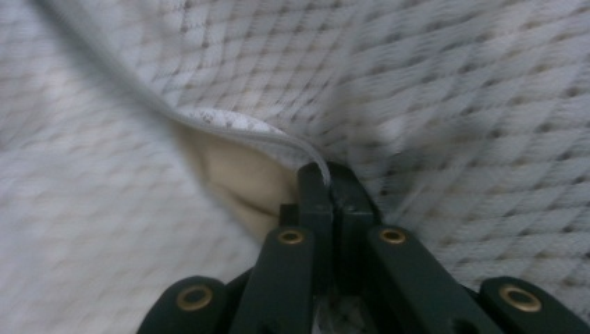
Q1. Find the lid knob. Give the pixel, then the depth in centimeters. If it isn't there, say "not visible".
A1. not visible

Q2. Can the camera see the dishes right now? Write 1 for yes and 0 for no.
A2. 0

